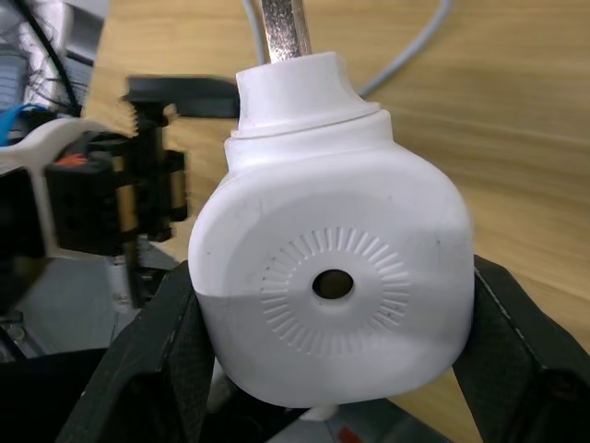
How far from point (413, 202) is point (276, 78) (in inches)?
1.38

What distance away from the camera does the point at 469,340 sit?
0.252 ft

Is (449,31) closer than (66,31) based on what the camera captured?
Yes

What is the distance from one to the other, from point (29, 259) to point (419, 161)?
145mm

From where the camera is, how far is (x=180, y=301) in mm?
72

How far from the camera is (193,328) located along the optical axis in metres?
0.071

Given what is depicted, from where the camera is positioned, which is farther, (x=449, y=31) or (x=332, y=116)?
(x=449, y=31)

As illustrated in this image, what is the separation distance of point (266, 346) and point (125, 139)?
0.411 feet

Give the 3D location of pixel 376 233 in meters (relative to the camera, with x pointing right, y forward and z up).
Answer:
(0.015, 0.069, -0.002)

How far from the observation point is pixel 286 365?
77 millimetres

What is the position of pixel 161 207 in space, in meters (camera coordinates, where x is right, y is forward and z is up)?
(-0.065, 0.174, 0.007)

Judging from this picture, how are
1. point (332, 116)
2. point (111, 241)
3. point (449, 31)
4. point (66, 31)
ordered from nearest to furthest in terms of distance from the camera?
point (332, 116)
point (111, 241)
point (449, 31)
point (66, 31)

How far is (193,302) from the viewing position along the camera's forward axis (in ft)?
0.240

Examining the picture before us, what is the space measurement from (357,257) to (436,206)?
0.70 inches

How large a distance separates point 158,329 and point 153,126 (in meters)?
0.126

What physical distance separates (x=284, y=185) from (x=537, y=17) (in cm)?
23.1

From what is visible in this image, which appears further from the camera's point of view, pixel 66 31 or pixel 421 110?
pixel 66 31

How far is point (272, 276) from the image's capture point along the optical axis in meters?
0.071

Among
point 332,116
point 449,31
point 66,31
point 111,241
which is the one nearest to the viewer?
point 332,116

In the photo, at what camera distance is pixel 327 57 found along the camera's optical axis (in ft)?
0.229

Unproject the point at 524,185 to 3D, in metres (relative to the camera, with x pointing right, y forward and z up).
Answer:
(0.133, 0.208, 0.021)

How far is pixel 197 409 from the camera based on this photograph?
7.2 centimetres

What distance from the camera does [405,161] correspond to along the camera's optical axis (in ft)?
0.219
